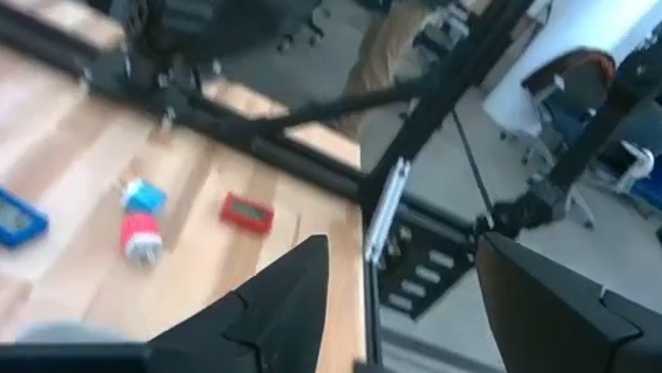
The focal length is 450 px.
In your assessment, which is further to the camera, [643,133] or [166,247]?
[643,133]

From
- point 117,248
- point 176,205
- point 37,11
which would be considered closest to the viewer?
point 117,248

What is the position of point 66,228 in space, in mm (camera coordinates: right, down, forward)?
(-250, 39, 443)

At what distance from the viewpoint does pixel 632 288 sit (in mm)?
3259

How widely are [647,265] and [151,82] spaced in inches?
179.13

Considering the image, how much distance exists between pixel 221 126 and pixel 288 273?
0.598 metres

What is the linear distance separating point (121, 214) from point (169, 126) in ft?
0.584

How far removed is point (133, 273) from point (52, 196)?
0.377 ft

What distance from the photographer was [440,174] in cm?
314.5

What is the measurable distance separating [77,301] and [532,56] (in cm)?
498.0

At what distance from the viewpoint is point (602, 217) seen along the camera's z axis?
13.794ft

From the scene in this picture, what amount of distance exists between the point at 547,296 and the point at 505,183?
377.0cm

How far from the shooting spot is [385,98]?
603mm

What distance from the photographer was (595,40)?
4127 mm

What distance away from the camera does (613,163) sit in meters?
3.624

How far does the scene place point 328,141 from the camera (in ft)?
2.635

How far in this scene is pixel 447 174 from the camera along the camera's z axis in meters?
3.198

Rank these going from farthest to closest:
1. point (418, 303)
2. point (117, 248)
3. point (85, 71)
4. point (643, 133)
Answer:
1. point (643, 133)
2. point (418, 303)
3. point (85, 71)
4. point (117, 248)

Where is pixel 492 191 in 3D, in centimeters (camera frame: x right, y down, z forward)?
(124.9, 3.6, 333.1)

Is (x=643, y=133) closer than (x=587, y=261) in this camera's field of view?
No

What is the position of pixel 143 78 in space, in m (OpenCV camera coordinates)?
(-0.246, -0.142, 0.604)

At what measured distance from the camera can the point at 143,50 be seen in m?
0.586

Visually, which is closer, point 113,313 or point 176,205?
point 113,313
